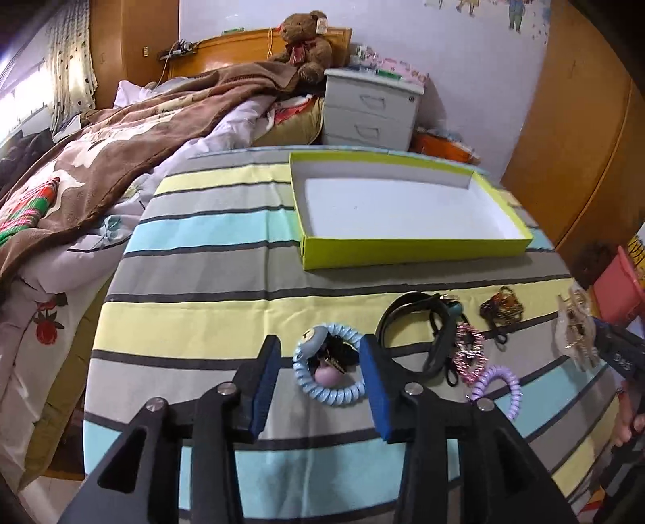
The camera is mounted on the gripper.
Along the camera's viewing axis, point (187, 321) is 6.3 in out.
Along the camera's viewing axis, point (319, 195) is 10.1 in out.
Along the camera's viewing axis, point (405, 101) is 29.0 in out.
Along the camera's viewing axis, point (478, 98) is 34.2 in out.
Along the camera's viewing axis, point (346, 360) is 5.9 in out.
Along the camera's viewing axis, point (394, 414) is 2.5 in out.
